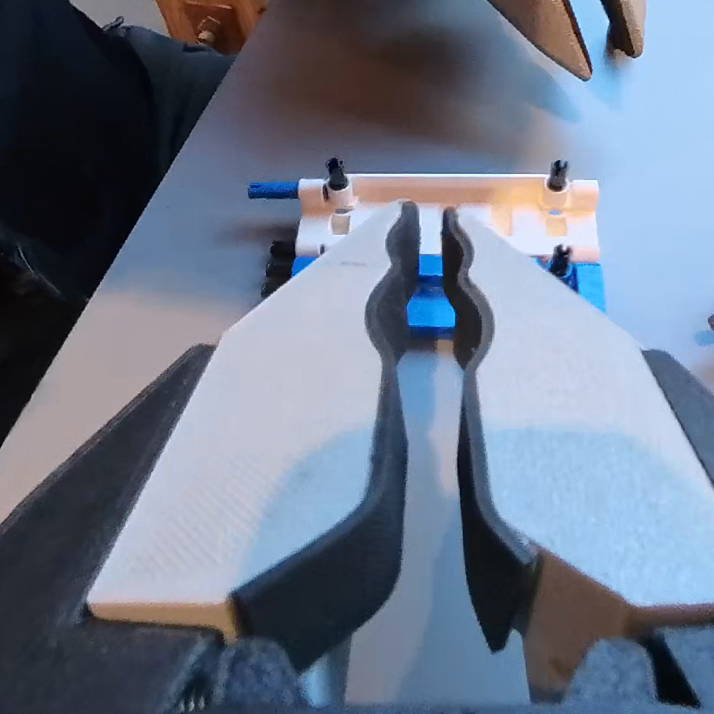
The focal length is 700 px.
distance camera to the panel at (546,202) ... 19.4 cm
distance camera to the spot at pixel (567,544) ... 7.0 cm
distance camera to the spot at pixel (222,490) ... 7.9 cm
distance camera to the spot at pixel (209,456) ... 8.3 cm
distance camera to the spot at pixel (185,506) ... 7.8 cm
distance camera to the spot at pixel (697,530) ... 7.0 cm
the spot at pixel (167,263) distance from viewpoint ... 22.0 cm
